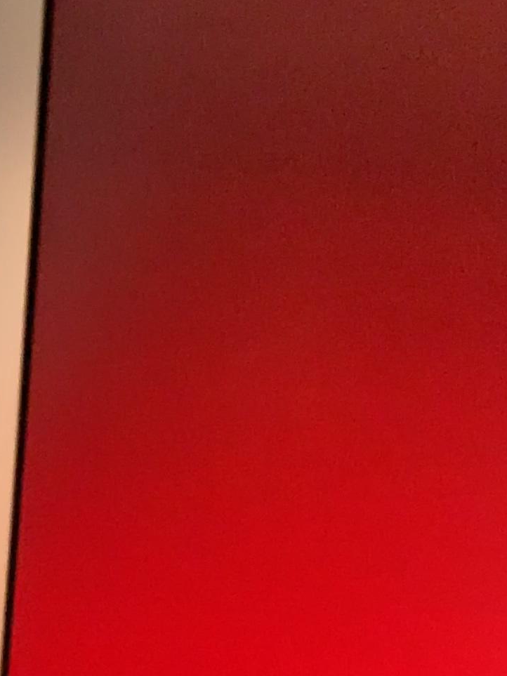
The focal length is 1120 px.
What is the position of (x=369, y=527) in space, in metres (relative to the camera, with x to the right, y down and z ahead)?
(0.08, 0.13, 0.75)

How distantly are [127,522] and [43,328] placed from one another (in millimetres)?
139

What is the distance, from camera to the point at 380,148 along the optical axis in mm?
741

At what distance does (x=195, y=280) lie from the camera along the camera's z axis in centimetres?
73

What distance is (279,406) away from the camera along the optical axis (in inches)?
29.1

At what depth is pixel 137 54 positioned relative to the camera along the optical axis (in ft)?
2.36

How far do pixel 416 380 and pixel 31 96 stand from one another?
31cm

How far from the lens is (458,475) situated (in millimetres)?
756

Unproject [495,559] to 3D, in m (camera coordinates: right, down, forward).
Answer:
(0.16, 0.15, 0.76)

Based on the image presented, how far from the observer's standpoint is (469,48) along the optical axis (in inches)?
29.3

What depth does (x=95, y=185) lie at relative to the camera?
28.4 inches

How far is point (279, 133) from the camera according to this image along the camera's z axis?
0.73 meters

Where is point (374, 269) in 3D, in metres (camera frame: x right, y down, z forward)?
(0.08, -0.05, 0.74)

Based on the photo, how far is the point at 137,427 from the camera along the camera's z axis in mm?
729
